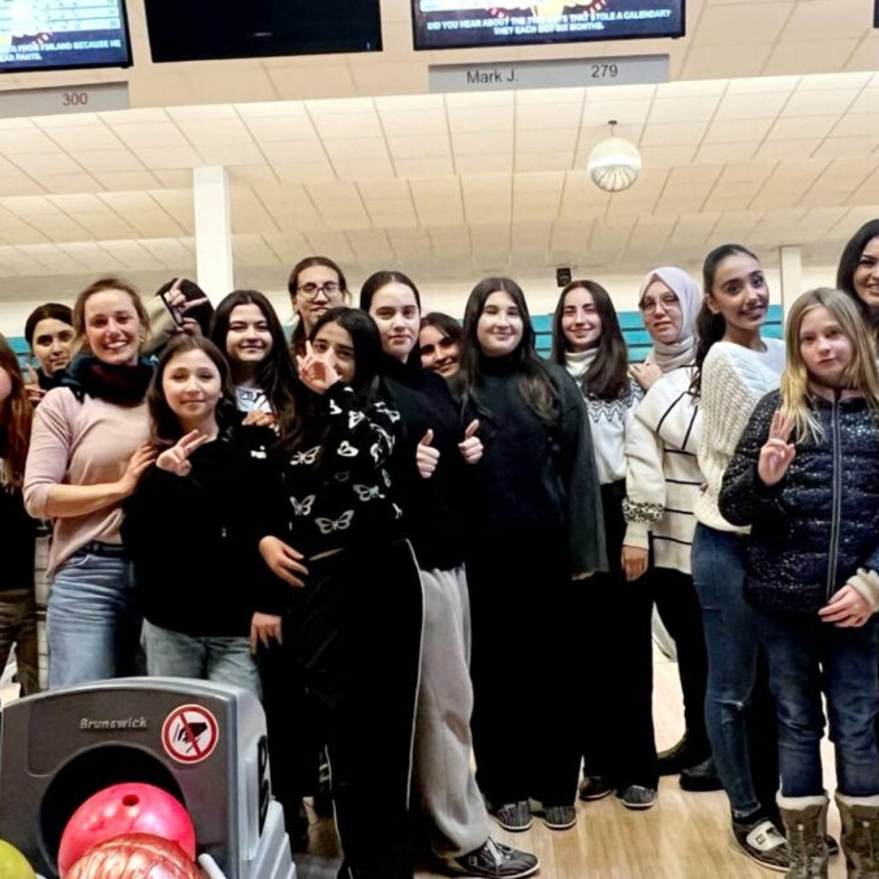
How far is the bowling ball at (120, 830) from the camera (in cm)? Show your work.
Endpoints: (61, 835), (195, 835)
Actual size ≈ 22.0 cm
Apparent size = 195 − 61 = 134 px
Focal length ≈ 910 px
Depth = focal length × actual size / apparent size = 910 × 22.0 / 134 = 149.4 cm
